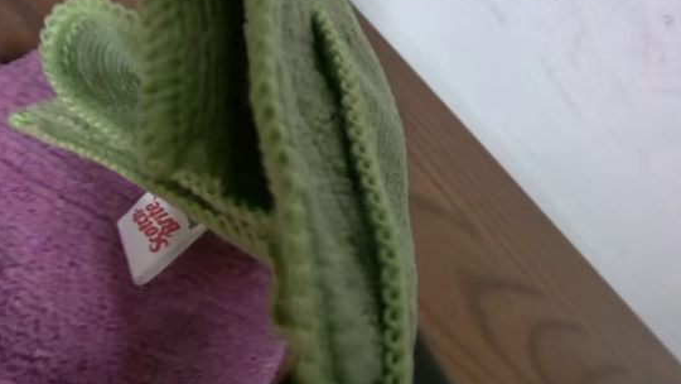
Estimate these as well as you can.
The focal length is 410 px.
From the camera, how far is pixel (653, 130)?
Around 280mm.
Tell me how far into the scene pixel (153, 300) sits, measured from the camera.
Around 161mm.
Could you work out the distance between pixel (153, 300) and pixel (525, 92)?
Around 273mm.
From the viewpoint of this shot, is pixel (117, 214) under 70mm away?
No.
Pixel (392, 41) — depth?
Around 271mm.
